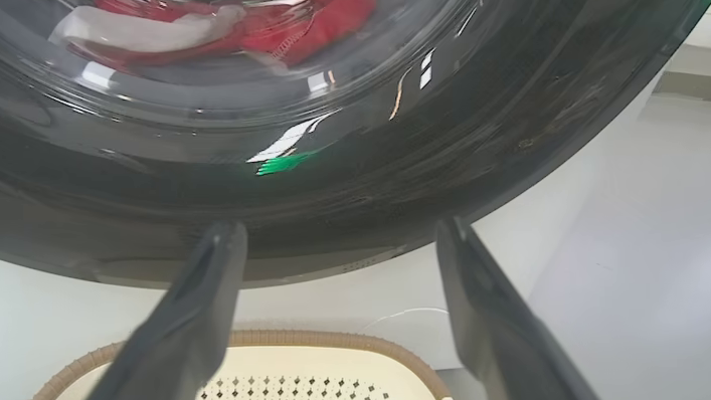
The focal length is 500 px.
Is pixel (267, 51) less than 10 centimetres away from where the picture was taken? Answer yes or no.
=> No.
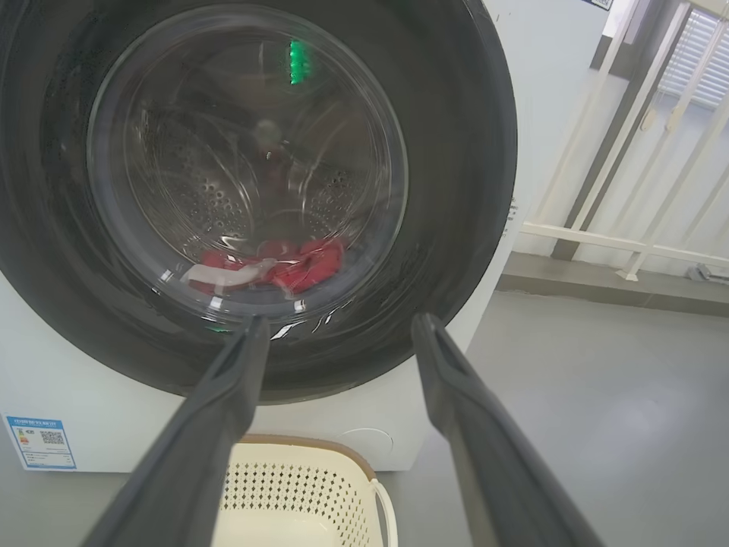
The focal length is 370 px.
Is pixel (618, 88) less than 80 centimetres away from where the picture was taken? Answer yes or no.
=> No.
